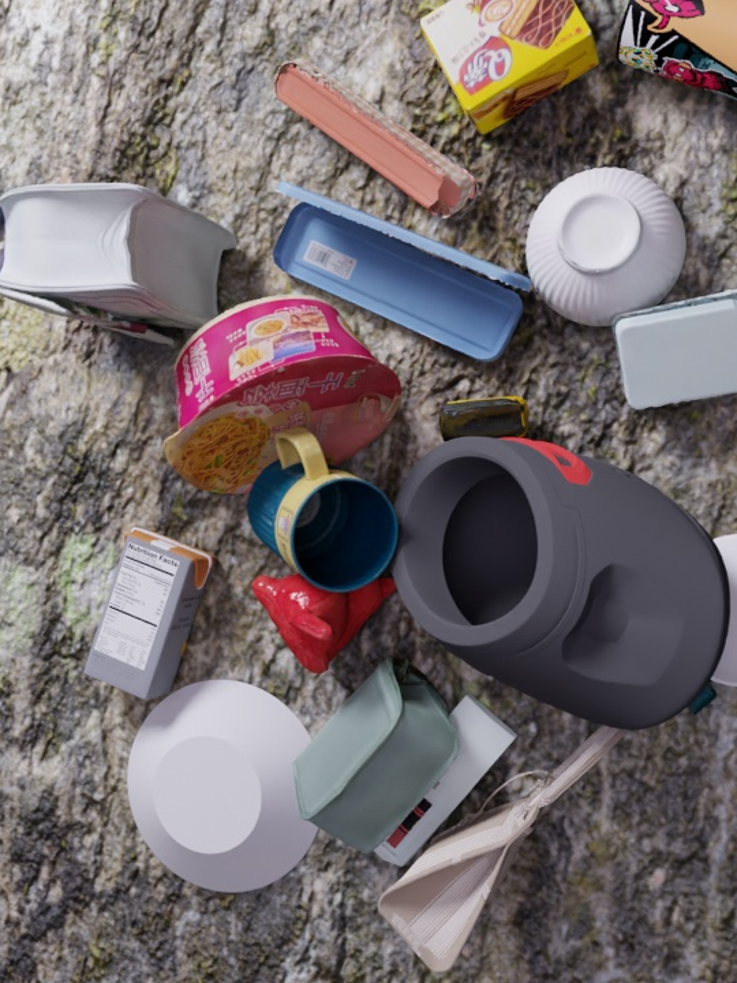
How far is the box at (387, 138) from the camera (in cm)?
99.2
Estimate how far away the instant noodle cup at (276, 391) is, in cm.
94.7
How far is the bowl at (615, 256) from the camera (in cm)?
91.8
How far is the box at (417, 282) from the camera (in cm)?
96.5
